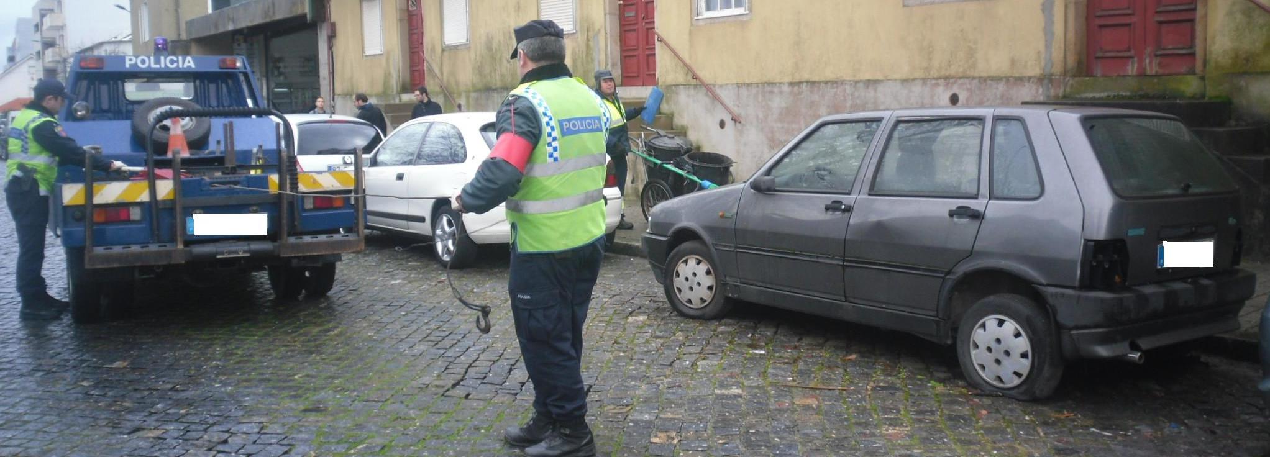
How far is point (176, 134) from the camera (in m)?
7.64
